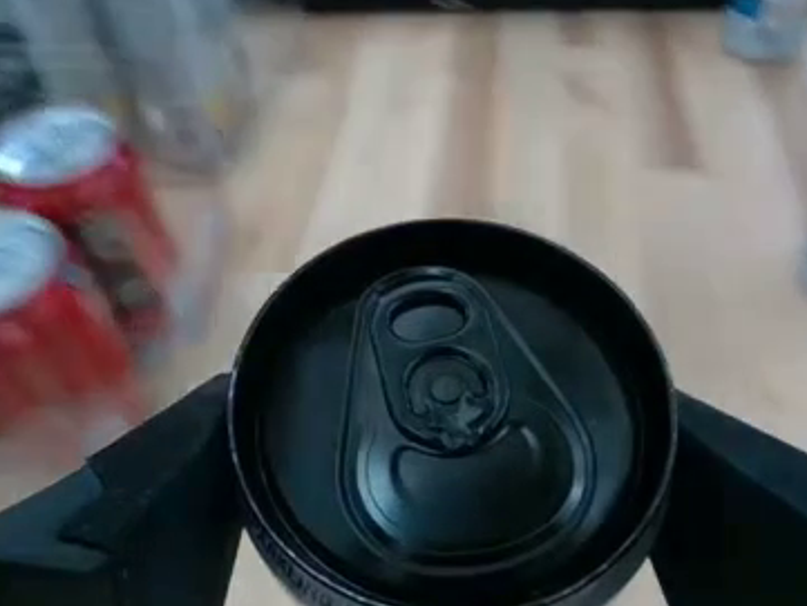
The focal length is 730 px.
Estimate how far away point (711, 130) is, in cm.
48.0
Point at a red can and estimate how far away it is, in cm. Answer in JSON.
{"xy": [61, 166], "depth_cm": 29.5}
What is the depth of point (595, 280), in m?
0.095
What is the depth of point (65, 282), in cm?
26.0
